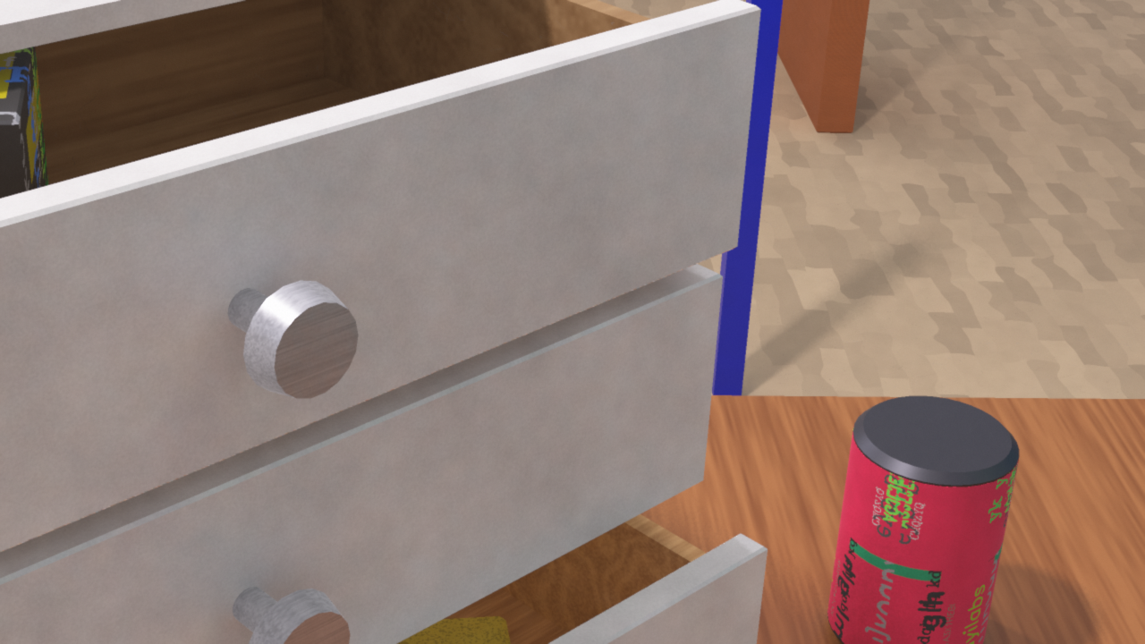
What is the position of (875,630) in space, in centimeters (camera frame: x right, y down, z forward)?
(13.8, 14.1, 81.0)

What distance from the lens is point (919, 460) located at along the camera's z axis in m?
0.775

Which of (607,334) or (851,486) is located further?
(851,486)

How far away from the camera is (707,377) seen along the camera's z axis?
584mm

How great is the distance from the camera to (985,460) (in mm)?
777

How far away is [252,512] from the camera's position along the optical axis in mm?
457

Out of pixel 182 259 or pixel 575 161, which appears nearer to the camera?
pixel 182 259

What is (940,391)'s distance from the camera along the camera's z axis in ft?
7.861

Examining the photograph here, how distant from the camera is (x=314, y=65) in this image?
671mm

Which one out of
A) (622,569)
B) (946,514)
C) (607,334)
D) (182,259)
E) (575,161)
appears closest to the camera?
(182,259)

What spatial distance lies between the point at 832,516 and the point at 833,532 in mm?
15

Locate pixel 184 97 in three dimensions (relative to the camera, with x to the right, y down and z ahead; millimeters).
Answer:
(-139, -80, 634)

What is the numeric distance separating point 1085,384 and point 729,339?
519mm

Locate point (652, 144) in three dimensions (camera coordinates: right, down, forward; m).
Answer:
(0.023, -0.051, 0.511)

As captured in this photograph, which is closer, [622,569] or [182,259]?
[182,259]

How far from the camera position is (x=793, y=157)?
3.112 m

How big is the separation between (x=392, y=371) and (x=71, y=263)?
0.352ft

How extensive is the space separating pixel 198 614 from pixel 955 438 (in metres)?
0.430

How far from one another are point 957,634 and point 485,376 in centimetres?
38.4

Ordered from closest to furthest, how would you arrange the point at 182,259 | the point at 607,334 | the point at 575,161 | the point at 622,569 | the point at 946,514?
the point at 182,259
the point at 575,161
the point at 607,334
the point at 622,569
the point at 946,514

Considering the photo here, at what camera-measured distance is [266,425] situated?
1.453 feet

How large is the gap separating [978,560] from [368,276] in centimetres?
42.9

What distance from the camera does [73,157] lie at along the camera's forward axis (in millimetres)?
596
